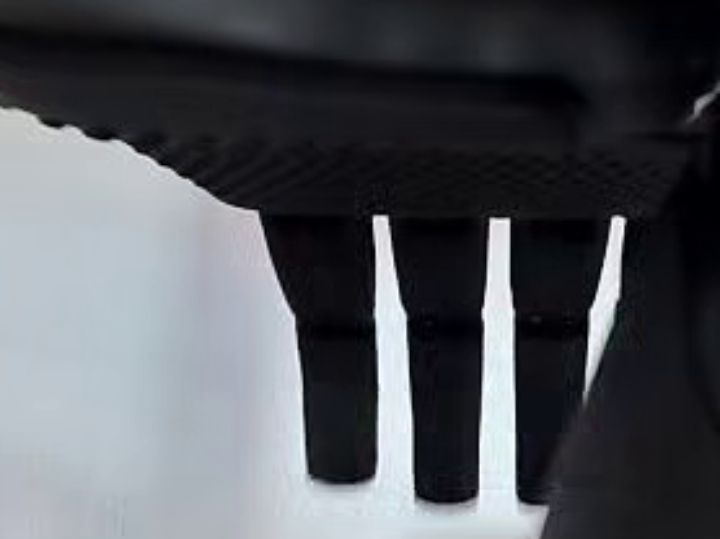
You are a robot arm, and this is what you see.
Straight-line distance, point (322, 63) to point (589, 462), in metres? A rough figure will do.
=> 0.04
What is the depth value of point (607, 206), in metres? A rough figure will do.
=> 0.08
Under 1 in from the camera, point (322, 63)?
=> No.
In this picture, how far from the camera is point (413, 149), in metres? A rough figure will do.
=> 0.07
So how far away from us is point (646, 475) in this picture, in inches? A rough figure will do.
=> 2
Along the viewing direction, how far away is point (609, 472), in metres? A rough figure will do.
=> 0.06
